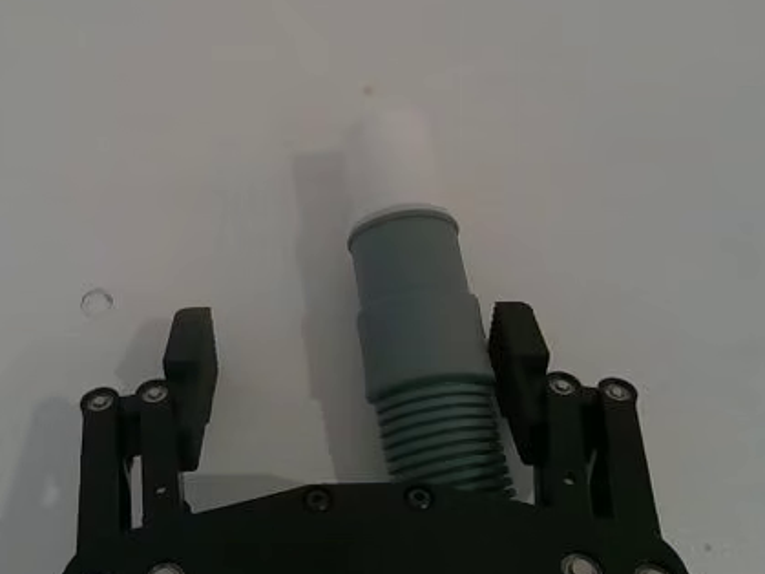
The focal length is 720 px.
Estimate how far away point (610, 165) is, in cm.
19.3
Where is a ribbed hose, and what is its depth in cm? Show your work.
Position in the image: (440, 428)
Opposite edges: (385, 458), (498, 434)
Span in pixels = √((498 - 385)² + (458 - 434)²) = 116 px
Real span ≈ 2.4 cm
Depth = focal length · real span / span in pixels = 720 · 2.4 / 116 = 14.9 cm
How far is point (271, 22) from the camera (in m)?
0.216
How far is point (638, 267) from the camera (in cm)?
18.1
